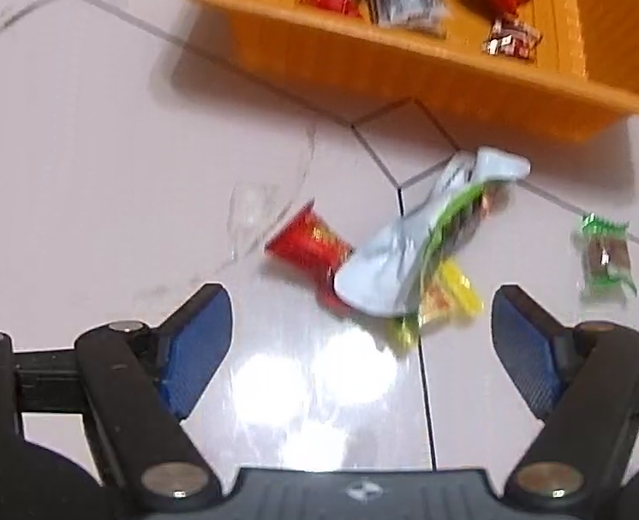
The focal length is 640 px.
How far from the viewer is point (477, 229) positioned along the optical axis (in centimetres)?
32.5

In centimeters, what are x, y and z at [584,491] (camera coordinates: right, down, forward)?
(2.7, 2.6, 6.1)

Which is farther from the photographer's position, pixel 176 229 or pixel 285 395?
pixel 176 229

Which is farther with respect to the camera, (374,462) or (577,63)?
(577,63)

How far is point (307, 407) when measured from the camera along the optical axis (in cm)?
27.7

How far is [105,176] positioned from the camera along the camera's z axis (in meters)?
0.310

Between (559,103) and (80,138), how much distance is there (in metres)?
0.257

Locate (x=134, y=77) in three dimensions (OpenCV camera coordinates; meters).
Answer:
(-0.105, -0.099, 0.337)

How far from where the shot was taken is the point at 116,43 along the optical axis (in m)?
0.346

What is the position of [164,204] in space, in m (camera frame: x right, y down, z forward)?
(-0.076, -0.026, 0.308)

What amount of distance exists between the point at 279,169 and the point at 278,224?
32 millimetres

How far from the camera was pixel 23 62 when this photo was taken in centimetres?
33.1

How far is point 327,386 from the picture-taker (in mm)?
281

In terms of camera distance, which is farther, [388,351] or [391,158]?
[391,158]

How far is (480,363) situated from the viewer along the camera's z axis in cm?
29.5

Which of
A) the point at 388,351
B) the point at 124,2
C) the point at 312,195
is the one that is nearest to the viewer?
the point at 388,351

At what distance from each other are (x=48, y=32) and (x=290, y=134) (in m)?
0.163

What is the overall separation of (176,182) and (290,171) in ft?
0.192

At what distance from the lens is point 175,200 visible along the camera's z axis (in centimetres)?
31.0

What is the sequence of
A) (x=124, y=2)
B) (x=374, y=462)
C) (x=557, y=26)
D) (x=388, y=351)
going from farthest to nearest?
(x=557, y=26)
(x=124, y=2)
(x=388, y=351)
(x=374, y=462)

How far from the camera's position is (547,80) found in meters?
0.286

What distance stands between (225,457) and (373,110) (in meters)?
0.202

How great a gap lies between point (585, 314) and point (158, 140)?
9.45 inches
